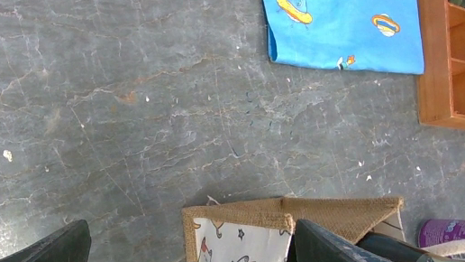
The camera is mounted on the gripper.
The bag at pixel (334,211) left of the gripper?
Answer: no
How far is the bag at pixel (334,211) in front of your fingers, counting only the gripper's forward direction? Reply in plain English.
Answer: That'd be 10.3 centimeters.
